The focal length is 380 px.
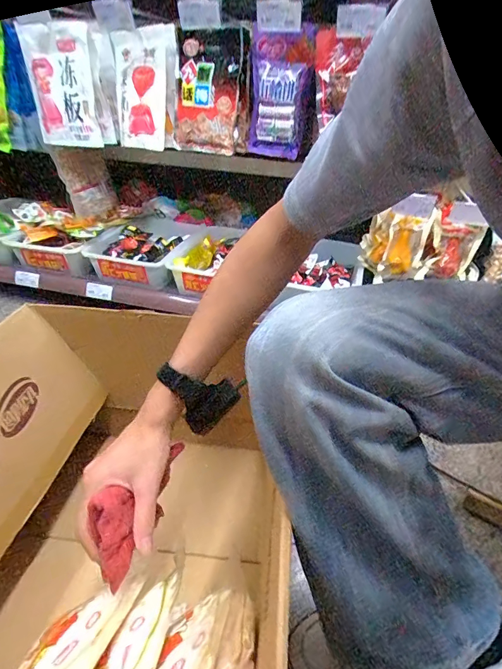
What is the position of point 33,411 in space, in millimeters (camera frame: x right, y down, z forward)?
(-323, 115, 565)

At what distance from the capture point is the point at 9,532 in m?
0.494

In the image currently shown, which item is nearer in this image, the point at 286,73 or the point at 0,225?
the point at 286,73

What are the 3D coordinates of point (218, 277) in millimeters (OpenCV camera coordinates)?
(-36, -62, 420)

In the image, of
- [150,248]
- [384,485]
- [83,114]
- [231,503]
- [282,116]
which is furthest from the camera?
[150,248]

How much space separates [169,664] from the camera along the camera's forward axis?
1.194 feet

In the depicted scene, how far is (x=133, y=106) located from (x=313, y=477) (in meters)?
0.850

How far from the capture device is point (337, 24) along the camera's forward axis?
2.060 feet

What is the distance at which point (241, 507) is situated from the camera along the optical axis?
0.675 meters

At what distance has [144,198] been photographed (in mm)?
1116

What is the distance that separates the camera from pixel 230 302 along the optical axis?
42.8cm

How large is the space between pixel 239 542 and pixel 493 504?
1.478 feet

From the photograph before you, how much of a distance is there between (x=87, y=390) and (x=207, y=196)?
69.4cm

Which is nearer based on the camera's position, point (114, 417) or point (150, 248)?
point (114, 417)

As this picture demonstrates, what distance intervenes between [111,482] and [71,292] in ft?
2.748

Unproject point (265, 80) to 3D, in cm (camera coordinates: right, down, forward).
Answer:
(2.7, -48.2, 72.3)

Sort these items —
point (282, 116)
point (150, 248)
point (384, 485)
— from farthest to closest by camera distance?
point (150, 248), point (282, 116), point (384, 485)

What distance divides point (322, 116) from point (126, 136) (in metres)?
0.461

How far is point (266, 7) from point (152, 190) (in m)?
0.583

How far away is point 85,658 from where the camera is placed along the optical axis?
345 millimetres

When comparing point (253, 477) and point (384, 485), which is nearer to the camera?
point (384, 485)

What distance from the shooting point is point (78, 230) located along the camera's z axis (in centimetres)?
104.8

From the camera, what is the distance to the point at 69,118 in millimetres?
859
